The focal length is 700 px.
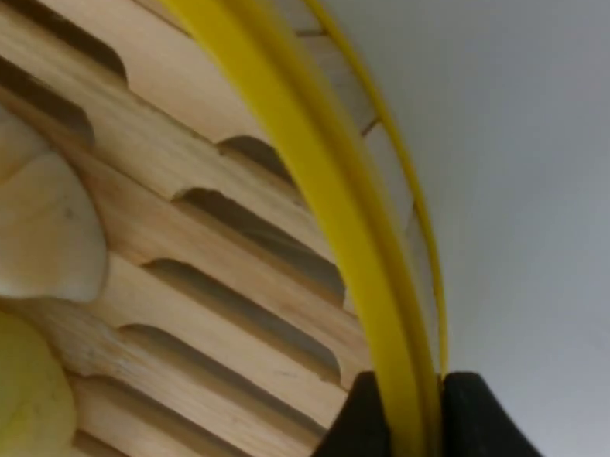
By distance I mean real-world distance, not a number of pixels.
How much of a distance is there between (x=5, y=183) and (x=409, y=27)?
0.267 ft

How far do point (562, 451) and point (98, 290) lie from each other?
11.1cm

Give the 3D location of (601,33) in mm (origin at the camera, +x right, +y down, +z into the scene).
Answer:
(59, -39, 136)

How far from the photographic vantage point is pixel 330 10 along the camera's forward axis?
14.7 cm

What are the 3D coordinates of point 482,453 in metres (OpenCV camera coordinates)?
(0.022, 0.028, 0.085)

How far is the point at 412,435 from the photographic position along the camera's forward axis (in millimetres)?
89

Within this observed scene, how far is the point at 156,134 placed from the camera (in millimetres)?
130

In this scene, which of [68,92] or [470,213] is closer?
[68,92]

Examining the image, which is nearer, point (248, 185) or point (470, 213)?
point (248, 185)

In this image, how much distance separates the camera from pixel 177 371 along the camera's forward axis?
14.5 cm

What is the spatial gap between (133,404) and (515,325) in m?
0.085

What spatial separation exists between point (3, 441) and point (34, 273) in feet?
0.106

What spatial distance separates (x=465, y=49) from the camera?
0.469 feet

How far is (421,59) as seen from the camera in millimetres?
146

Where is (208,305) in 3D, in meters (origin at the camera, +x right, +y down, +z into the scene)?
(-0.018, 0.015, 0.139)

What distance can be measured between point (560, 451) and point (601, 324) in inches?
1.35

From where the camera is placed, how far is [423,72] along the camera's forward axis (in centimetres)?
14.6

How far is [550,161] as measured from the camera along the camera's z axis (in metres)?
0.145

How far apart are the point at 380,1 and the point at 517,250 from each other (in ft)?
0.200

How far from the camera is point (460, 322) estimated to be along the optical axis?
159mm
